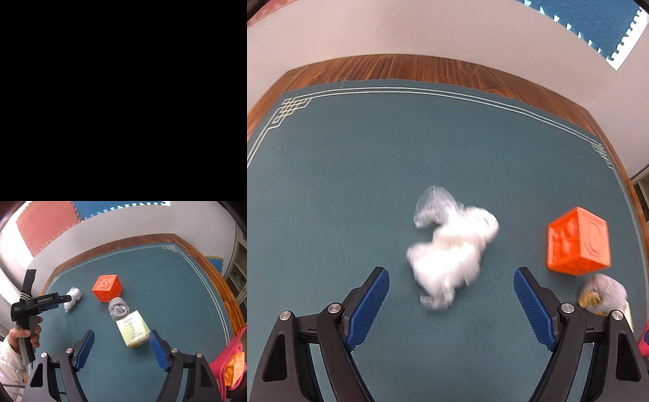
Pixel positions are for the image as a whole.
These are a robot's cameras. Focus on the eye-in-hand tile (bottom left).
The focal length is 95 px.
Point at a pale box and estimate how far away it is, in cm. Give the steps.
Pixel: (133, 330)
Edge pixels: (121, 335), (144, 322)
Span in pixels = sqrt((144 - 121)**2 + (335 - 322)**2) = 26 px
Actual span ~ 4.5 cm
Depth = focal length * actual span / span in pixels = 95 * 4.5 / 26 = 16.4 cm
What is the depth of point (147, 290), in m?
0.24
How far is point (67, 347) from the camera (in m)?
0.22
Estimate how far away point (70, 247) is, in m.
0.53
